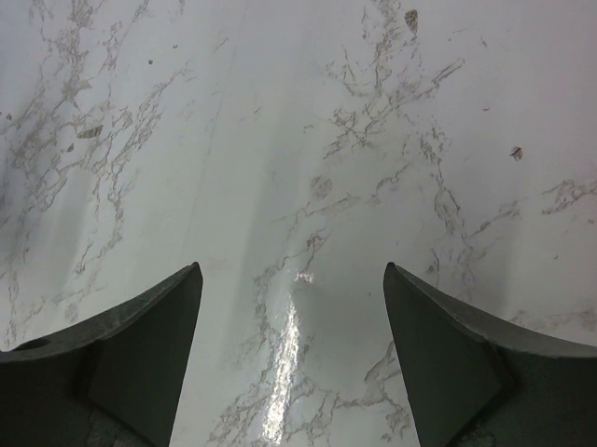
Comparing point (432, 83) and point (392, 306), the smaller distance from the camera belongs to point (392, 306).
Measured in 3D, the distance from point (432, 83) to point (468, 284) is 10.5 cm.
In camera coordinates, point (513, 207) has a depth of 16.7 cm.
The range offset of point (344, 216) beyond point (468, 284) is 2.7 cm.
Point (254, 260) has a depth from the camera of 20.9 cm.
